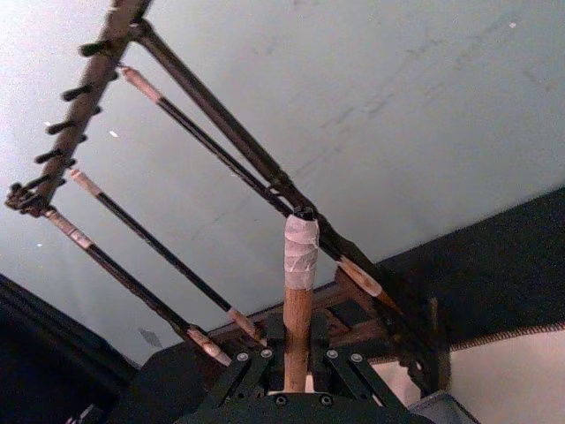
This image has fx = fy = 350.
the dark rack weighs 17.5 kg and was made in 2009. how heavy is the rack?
17.5 kg
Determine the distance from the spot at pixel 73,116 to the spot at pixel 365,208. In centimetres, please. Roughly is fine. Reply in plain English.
A string stretched from the spot at pixel 73,116 to the spot at pixel 365,208 would measure 31 centimetres.
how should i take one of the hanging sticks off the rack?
hold it gently but firmly and ease it off its peg without knocking the others.
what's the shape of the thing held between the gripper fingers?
it's a long, straight, rounded stick.
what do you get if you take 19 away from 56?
37
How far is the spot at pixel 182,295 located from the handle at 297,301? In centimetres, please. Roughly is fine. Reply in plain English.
distance from the spot at pixel 182,295 to the handle at 297,301 is roughly 58 centimetres
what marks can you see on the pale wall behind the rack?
faint dark smudges and scuffs
